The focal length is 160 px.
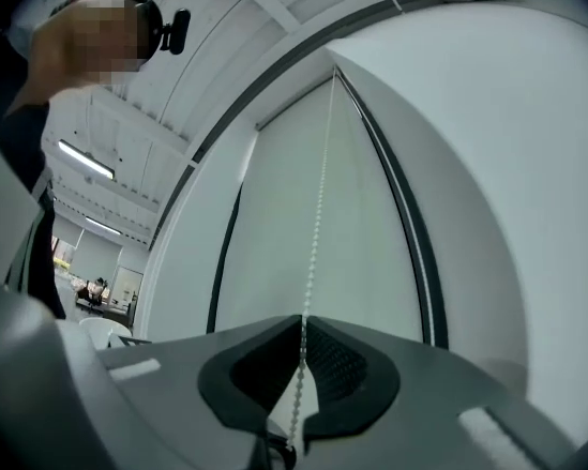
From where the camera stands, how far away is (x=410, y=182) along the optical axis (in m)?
0.28

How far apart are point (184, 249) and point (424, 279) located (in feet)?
2.46

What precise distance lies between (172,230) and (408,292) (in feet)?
2.51

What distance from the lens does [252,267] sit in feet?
1.80

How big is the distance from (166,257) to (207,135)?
1.35 meters

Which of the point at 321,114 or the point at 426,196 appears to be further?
the point at 321,114

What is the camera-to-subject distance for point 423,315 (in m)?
0.20

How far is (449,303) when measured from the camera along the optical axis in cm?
16.4

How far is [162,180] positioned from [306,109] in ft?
8.01

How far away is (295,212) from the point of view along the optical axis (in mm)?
507

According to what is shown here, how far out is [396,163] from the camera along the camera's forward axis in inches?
12.27

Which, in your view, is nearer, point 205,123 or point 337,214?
point 337,214

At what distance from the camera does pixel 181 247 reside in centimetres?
57.7

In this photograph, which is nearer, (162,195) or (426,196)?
(426,196)

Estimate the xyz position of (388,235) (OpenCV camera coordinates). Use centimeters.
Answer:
(19.2, -0.1, 29.9)

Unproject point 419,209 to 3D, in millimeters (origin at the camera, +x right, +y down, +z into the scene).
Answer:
(230, -49, 248)

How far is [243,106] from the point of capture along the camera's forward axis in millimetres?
1159

